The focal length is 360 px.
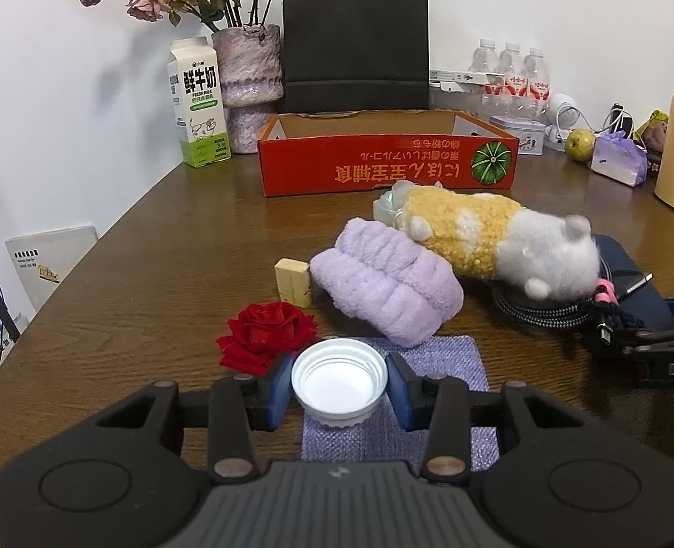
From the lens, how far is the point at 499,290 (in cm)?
22.8

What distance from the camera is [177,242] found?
350 millimetres

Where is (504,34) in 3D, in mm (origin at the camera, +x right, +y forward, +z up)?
(364, 604, 522)

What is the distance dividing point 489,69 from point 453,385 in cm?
76.6

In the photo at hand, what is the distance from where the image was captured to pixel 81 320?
245 millimetres

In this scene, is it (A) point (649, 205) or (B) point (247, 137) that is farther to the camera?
(B) point (247, 137)

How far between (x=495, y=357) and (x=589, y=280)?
0.074 meters

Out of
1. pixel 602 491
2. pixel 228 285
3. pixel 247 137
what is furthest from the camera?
pixel 247 137

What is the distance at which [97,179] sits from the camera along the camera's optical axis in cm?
75.2

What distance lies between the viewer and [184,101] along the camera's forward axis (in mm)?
522

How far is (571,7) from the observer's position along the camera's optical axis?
0.540 metres

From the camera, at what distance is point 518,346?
0.684 ft

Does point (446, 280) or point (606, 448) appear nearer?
point (606, 448)

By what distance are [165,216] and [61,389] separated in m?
0.274

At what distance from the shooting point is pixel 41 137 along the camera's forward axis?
2.188 feet

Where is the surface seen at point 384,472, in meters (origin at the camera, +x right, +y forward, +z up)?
(0.009, 0.059, -0.036)

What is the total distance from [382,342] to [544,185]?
415 millimetres

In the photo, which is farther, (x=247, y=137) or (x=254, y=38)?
(x=247, y=137)

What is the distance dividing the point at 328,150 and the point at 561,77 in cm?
67.0

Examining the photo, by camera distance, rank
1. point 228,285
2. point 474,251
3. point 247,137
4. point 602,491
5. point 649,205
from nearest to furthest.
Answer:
point 602,491, point 474,251, point 228,285, point 649,205, point 247,137

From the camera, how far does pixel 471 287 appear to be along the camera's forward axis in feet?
0.861

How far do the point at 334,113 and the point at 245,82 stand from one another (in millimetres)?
165

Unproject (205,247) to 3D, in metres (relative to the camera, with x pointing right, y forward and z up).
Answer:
(-0.127, 0.336, 0.025)
